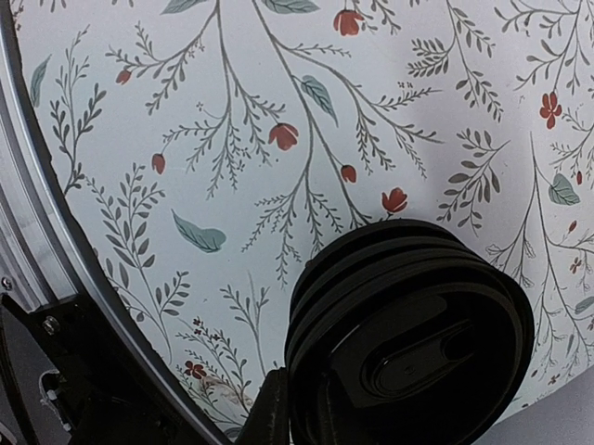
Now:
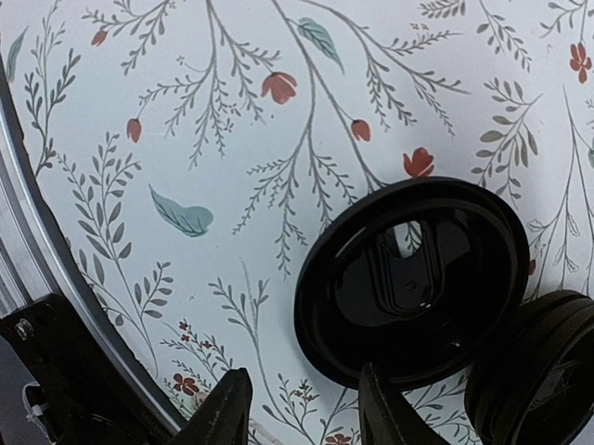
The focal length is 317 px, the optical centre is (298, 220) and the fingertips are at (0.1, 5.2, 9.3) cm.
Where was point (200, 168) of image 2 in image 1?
[215, 198]
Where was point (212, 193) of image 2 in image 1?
[225, 219]
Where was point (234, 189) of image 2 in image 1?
[244, 217]
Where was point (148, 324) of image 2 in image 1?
[166, 321]
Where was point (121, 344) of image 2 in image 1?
[140, 336]
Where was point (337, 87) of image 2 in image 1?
[331, 138]
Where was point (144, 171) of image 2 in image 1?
[167, 198]
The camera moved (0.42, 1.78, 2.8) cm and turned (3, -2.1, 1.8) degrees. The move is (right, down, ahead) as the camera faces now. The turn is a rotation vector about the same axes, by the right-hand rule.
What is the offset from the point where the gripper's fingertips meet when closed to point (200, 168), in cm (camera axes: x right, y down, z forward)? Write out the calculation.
In image 1: (215, 198)
Lens distortion: small
With the camera's turn undone = (215, 198) rotated by (-3, 2.1, -1.8) degrees = (227, 217)
Disparity in y = 217 − 168 = 49 px
Pixels from centre = 217 − 220 = -3 px
Depth = (focal length × move down − pixels from centre × move ahead) / disparity = (317 × 1.78 − (-3) × 2.8) / 49 = (564.26 − (-8.4)) / 49 = 572.66 / 49 = 11.7 cm
Right of the camera ≈ -3.8 cm
Down from the camera ≈ -2.0 cm
From the fingertips = (right, down, depth) − fingertips = (-3.8, -2.0, 11.7) − (0.1, 5.2, 9.3) = (-3.9, -7.2, 2.4) cm
Between the fingers? no
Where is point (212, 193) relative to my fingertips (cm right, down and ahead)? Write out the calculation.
In image 1: (225, 219)
Lens distortion: small
With the camera's turn undone = (225, 219) rotated by (-3, 2.1, -1.8) degrees = (237, 238)
Disparity in y = 238 − 193 = 45 px
Pixels from centre = 238 − 220 = 18 px
Depth = (focal length × move down − pixels from centre × move ahead) / disparity = (317 × 1.78 − 18 × 2.8) / 45 = (564.26 − 50.4) / 45 = 513.86 / 45 = 11.4 cm
Right of the camera = (x − centre x) × depth / focal length = (212 − 298) × 11.4 / 317 = -3.1 cm
Down from the camera = (y − centre y) × depth / focal length = (193 − 220) × 11.4 / 317 = -1.0 cm
From the fingertips = (right, down, depth) − fingertips = (-3.1, -1.0, 11.4) − (0.1, 5.2, 9.3) = (-3.2, -6.2, 2.1) cm
Between the fingers? no
